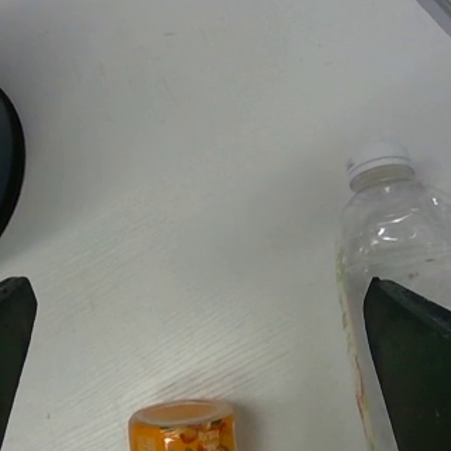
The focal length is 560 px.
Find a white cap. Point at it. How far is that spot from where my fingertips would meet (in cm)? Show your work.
Where the fingertips would meet: at (195, 291), depth ≈ 14.9 cm
White cap: at (384, 152), depth ≈ 34.3 cm
Forward = object depth − fingertip depth = 34.3 − 14.9 = 19.4 cm
Right of the fingertips ≈ 11.7 cm
Down from the fingertips ≈ -5.8 cm
Distance = √(forward² + right² + down²) = √(19.4² + 11.7² + (-5.8)²) = 23.4 cm
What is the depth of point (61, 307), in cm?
41.5
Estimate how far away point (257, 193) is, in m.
0.410
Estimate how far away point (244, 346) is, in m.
0.377
